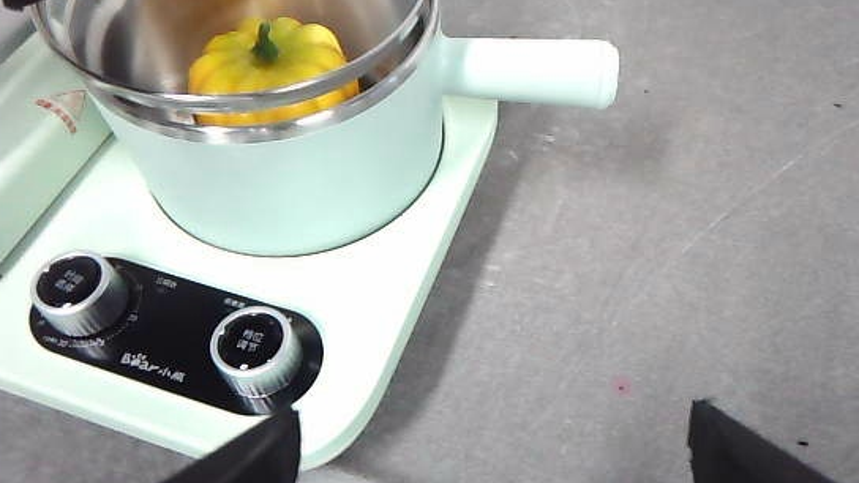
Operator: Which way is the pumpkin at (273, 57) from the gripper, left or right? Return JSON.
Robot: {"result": "left"}
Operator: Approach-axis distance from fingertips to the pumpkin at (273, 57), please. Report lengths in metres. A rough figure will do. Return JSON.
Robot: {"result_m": 0.24}
